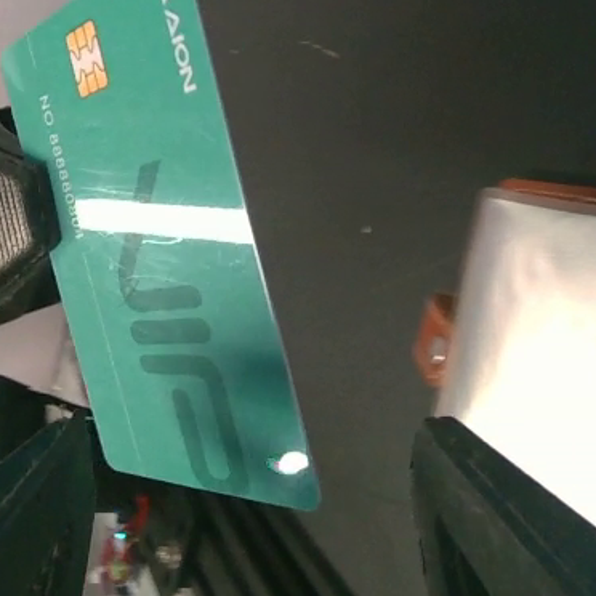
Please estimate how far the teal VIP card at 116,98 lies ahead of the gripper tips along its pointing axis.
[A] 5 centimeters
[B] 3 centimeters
B
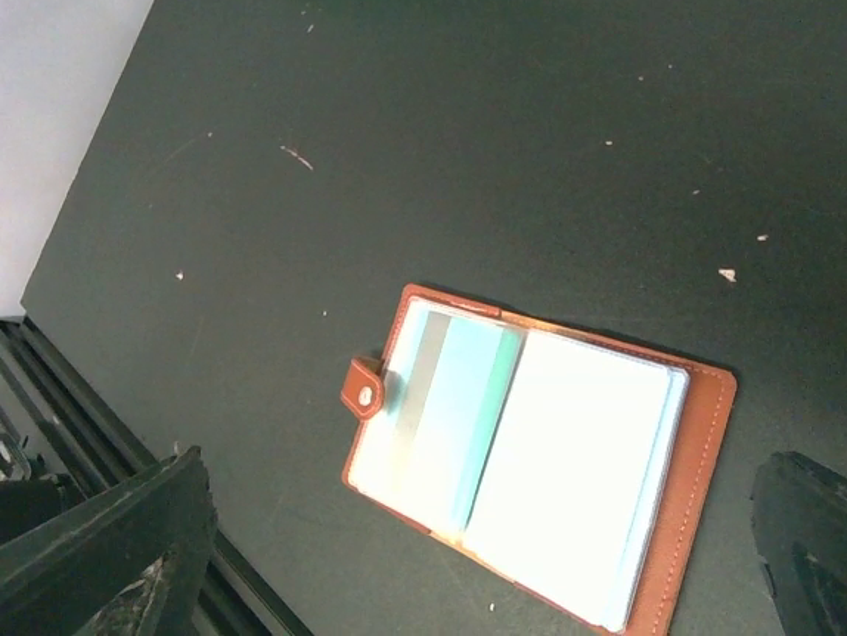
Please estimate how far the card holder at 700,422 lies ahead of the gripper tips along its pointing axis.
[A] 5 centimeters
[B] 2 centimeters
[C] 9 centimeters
C
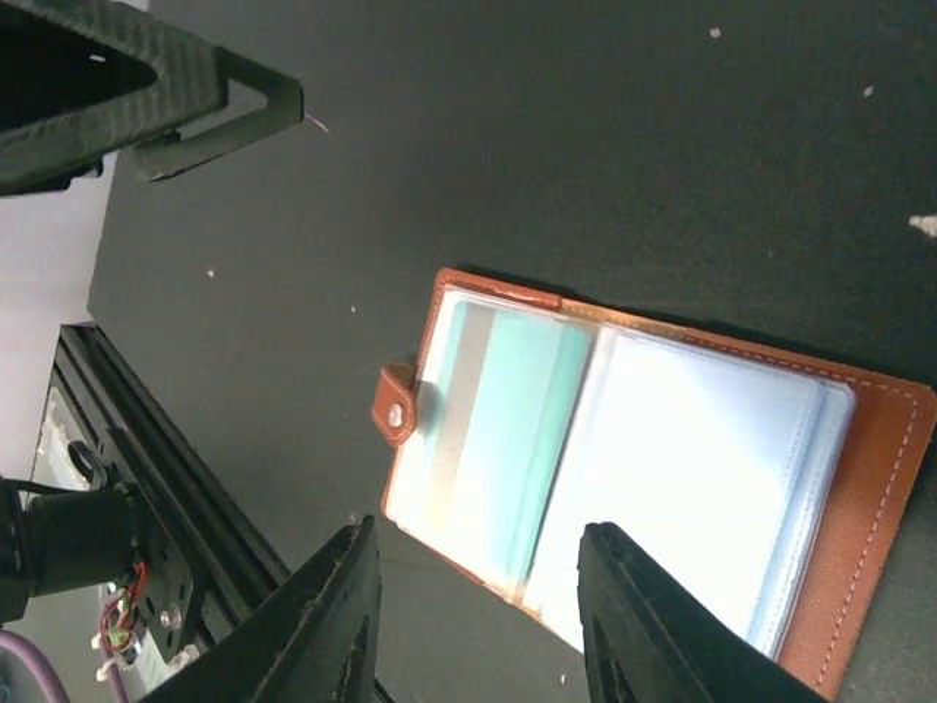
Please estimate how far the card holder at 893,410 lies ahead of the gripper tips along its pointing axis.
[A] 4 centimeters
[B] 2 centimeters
A
